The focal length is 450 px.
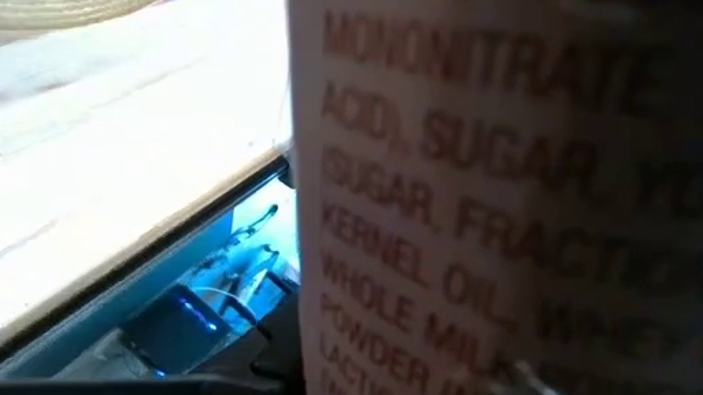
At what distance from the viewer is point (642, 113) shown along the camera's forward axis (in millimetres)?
42

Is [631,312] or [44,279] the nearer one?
[631,312]

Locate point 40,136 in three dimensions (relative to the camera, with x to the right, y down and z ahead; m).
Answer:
(-0.229, -0.045, 0.340)

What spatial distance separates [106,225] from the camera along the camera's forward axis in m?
0.476

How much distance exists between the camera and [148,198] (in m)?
0.506

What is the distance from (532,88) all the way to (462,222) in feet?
0.053

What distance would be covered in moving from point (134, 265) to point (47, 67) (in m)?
0.311

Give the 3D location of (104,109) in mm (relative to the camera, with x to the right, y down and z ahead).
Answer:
(-199, -71, 373)

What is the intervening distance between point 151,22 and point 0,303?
29.5 cm

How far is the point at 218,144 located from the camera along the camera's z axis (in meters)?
0.557

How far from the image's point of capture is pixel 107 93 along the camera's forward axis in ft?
1.198

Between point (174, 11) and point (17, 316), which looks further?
point (17, 316)

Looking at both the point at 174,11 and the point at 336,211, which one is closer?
the point at 336,211

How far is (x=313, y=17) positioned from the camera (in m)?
0.057

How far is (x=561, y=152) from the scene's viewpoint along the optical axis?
0.146 feet

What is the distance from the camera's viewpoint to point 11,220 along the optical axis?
368 mm

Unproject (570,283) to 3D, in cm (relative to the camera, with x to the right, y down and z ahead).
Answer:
(2.4, 0.9, 4.7)

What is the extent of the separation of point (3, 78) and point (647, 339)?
14.16 inches

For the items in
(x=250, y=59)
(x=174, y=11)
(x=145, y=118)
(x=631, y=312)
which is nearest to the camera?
(x=631, y=312)

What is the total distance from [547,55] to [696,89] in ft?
0.046

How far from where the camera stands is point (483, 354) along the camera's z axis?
0.053 m

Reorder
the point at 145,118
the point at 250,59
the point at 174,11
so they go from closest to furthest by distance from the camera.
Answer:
the point at 174,11
the point at 145,118
the point at 250,59

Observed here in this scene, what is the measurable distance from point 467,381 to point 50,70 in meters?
0.354
